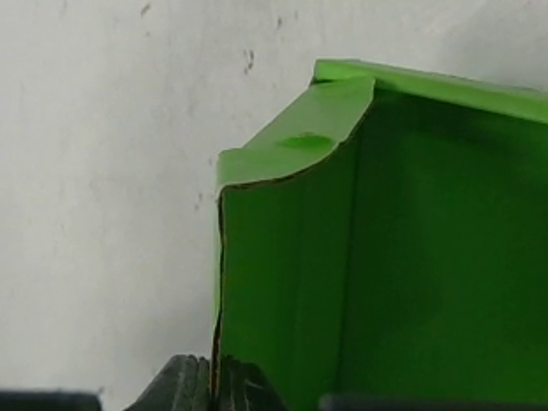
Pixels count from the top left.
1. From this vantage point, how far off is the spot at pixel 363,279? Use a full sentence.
In camera coordinates, the spot at pixel 363,279 has a depth of 24.8 cm.
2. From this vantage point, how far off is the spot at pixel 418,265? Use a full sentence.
In camera coordinates, the spot at pixel 418,265 has a depth of 23.8 cm.
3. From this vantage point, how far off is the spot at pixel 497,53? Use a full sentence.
In camera coordinates, the spot at pixel 497,53 has a depth of 23.1 cm.
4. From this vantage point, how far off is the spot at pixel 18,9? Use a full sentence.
In camera coordinates, the spot at pixel 18,9 has a depth of 59.6 cm.
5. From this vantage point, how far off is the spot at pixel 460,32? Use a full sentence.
In camera coordinates, the spot at pixel 460,32 has a depth of 24.1 cm.
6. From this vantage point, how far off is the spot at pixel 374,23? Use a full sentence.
In camera coordinates, the spot at pixel 374,23 has a depth of 27.2 cm.
